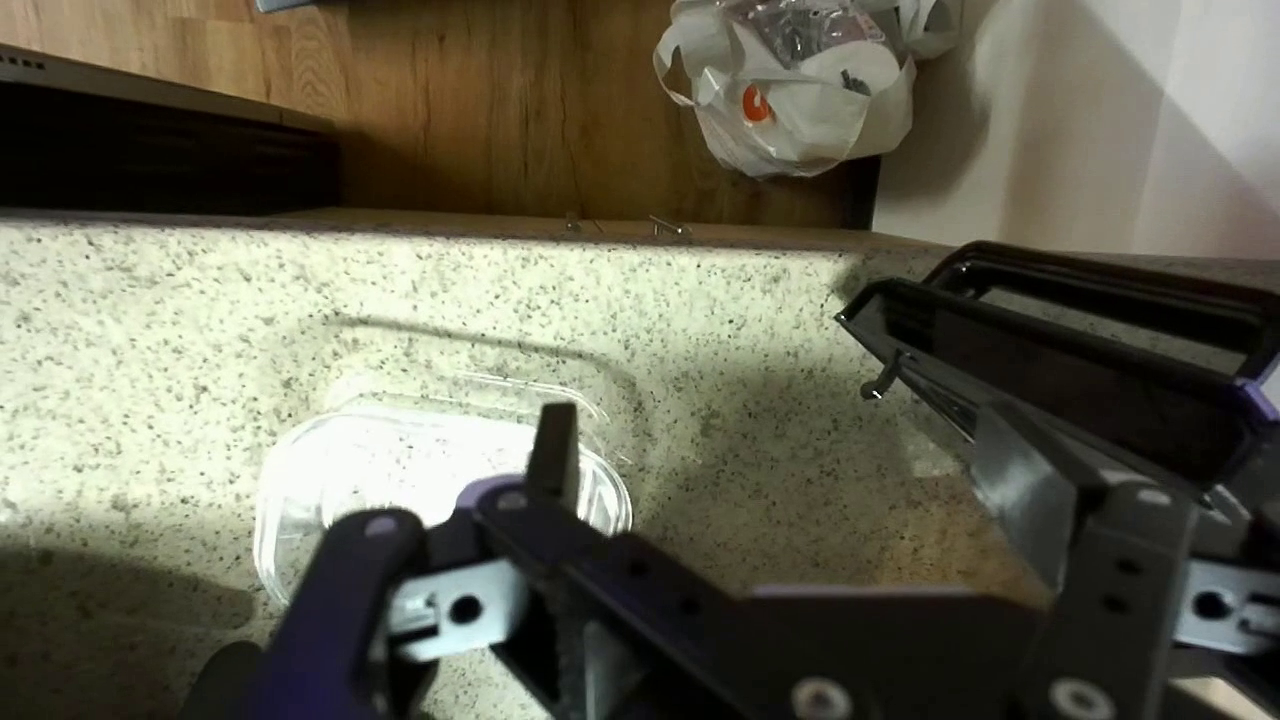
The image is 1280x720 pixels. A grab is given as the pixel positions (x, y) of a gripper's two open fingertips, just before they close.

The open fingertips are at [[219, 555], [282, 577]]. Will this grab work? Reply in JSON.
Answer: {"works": false, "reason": "finger_hits_object"}

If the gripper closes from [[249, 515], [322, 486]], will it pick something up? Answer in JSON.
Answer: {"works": true}

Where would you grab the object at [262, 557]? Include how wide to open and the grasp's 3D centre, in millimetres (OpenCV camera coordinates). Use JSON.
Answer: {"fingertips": [[256, 464], [320, 487]], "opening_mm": 36, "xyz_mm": [-202, 65, 416]}

